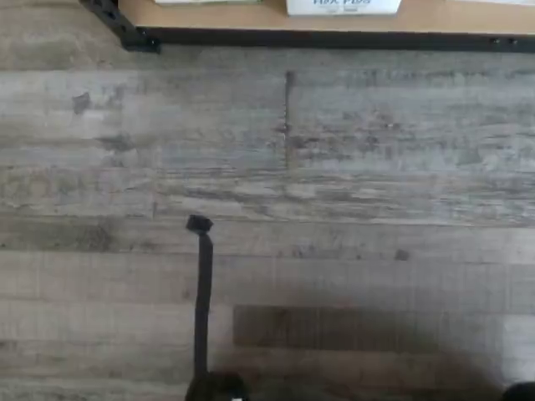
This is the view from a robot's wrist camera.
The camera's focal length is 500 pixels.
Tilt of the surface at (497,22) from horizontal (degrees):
4
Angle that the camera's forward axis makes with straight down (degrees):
5
